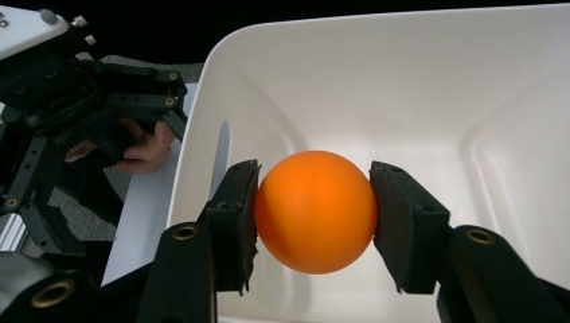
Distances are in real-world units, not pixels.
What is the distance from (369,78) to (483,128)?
0.130 meters

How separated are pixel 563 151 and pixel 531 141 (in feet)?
0.086

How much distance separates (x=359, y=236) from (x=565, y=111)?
23.8 centimetres

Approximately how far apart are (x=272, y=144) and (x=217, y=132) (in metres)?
0.103

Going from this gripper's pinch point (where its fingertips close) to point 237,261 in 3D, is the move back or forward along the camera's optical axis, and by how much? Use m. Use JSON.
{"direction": "back", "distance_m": 0.039}

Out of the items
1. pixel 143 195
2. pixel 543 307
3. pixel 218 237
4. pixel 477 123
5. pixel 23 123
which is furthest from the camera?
pixel 143 195

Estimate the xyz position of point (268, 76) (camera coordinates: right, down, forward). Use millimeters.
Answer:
(-13, -68, 233)

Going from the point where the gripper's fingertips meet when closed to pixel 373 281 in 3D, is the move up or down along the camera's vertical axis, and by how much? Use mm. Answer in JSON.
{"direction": "down", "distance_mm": 97}

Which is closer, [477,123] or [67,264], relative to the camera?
[477,123]

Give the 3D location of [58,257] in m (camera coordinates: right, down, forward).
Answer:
(-0.381, 0.163, 0.489)

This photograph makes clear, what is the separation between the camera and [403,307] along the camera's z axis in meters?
0.236

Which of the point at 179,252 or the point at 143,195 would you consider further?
the point at 143,195

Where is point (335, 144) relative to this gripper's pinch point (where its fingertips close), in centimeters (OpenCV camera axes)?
(4.5, -2.4, 19.6)

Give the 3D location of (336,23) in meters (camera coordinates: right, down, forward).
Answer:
(0.035, -0.093, 0.197)

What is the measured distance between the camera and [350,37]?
20.6 cm

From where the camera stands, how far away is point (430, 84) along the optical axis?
0.795 ft

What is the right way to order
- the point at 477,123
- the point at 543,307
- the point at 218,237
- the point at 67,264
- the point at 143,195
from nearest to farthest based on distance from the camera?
the point at 543,307
the point at 218,237
the point at 477,123
the point at 143,195
the point at 67,264

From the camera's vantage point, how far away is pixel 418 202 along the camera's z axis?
0.237 feet

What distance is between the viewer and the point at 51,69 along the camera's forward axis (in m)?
0.173

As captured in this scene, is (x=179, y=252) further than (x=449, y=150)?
No

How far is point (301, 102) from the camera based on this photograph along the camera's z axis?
265mm

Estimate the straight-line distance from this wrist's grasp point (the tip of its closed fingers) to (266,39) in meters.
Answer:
0.131

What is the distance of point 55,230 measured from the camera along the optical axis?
16.9 centimetres

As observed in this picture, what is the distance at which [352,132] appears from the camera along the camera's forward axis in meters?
0.298

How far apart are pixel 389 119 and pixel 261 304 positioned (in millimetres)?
204

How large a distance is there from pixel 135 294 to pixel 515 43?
0.877ft

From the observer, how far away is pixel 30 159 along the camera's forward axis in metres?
0.181
